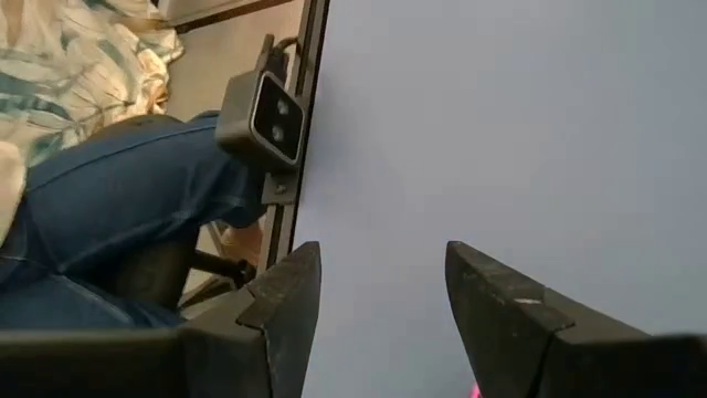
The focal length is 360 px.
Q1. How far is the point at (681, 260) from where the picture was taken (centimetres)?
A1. 14.7

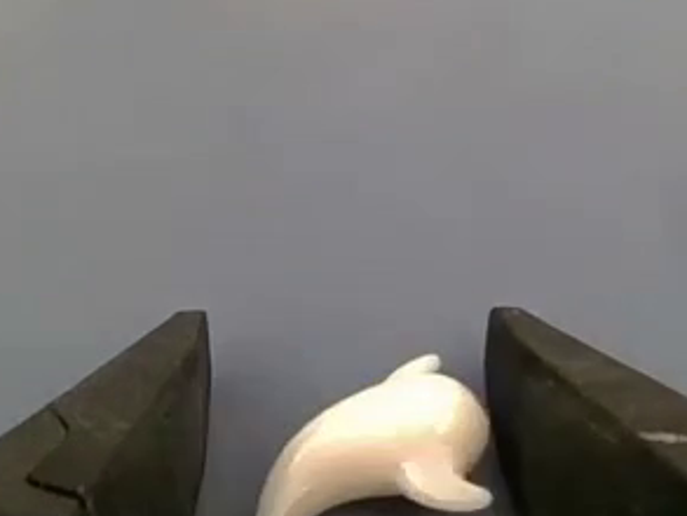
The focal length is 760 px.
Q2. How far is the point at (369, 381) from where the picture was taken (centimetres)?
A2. 11.4

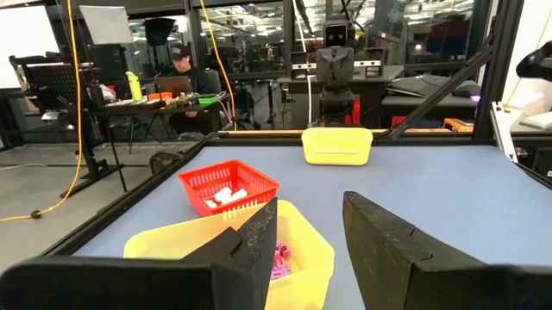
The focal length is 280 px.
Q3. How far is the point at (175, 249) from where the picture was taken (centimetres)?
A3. 31.7

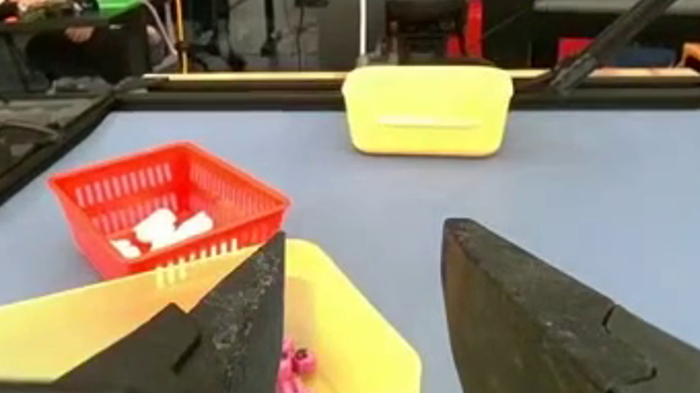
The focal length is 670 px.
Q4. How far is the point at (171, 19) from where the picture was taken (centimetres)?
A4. 253.9

